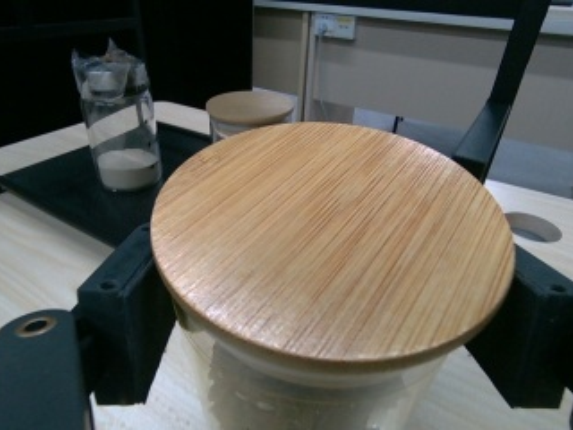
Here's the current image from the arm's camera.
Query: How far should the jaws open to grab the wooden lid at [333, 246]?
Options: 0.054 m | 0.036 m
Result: 0.054 m
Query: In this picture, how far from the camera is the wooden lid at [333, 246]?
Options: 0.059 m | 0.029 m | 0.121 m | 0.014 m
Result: 0.059 m
